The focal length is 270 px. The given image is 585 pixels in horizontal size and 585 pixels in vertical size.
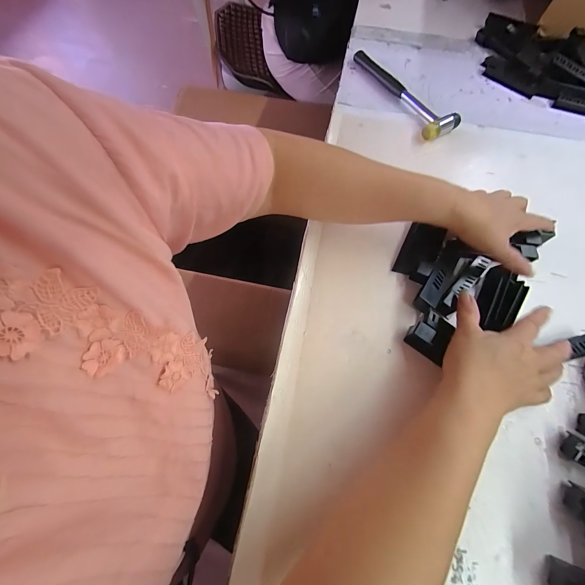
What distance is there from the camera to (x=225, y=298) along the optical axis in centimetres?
61.7

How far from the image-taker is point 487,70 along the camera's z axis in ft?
1.608

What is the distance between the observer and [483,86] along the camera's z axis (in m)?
0.480

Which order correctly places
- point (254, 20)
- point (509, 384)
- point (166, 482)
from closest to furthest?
point (166, 482)
point (509, 384)
point (254, 20)

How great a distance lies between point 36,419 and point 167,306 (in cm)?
9.6

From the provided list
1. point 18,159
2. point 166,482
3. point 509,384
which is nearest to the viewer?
point 18,159

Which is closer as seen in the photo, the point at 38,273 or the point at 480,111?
the point at 38,273

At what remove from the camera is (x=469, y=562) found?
0.230 m

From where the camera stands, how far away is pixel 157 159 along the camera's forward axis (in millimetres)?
181

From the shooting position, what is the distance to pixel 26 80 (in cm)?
13.5

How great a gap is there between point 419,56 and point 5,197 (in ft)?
2.240

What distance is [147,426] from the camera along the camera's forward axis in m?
0.204

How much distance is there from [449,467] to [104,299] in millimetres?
259

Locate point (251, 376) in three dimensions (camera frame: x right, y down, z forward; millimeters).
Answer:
(-150, 306, 971)

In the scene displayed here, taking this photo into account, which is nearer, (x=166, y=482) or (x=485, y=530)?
(x=166, y=482)

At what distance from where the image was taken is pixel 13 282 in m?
0.133

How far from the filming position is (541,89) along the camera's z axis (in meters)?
0.467

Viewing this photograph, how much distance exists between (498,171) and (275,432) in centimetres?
48.6

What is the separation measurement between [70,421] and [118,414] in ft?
0.108

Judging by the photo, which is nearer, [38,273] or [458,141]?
[38,273]

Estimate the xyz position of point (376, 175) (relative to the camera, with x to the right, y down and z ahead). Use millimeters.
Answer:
(91, -126, 287)

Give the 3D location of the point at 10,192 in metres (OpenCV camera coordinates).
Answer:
(-0.133, -0.047, 0.125)

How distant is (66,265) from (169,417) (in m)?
0.136
